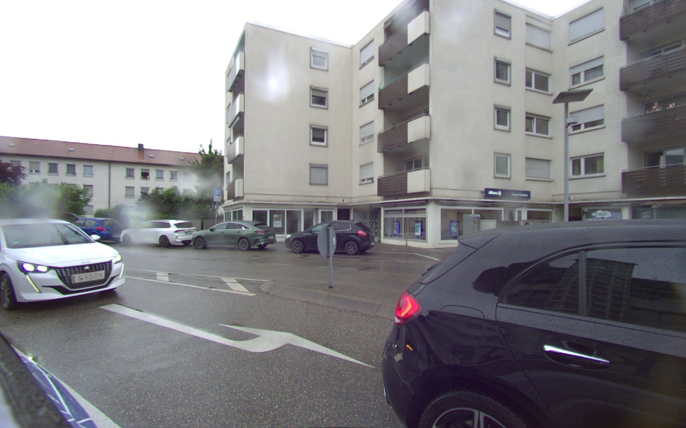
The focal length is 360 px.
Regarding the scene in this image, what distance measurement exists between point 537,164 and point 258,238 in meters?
17.8

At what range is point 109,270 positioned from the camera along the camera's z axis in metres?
6.76

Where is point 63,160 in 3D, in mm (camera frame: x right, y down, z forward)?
(-36341, -6761, 47253)

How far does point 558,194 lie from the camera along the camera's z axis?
2285 cm

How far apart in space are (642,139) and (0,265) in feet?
86.7

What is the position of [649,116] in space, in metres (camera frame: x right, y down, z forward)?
(15.98, -4.80, 18.29)

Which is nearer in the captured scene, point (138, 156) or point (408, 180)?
point (408, 180)

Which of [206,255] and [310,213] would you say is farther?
[310,213]

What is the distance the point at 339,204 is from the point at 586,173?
15.6 meters

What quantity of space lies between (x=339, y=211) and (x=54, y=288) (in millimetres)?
22820

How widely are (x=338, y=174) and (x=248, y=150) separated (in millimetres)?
6795

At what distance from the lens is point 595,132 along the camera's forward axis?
20874 mm

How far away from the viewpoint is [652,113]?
59.4 ft

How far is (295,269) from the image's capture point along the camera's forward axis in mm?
10331

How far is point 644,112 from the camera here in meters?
18.5

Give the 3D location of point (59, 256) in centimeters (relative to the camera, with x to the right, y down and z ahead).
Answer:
(-478, 74, 613)

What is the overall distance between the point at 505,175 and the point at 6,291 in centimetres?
2194

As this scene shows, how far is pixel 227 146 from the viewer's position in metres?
30.7

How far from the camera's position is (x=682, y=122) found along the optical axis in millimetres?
17748

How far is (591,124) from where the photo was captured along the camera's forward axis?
2507 cm

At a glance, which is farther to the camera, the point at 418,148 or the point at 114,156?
the point at 114,156

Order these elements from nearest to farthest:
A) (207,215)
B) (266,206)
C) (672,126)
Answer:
(672,126) < (266,206) < (207,215)

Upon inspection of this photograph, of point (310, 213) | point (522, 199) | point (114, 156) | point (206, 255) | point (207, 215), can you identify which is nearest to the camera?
point (206, 255)
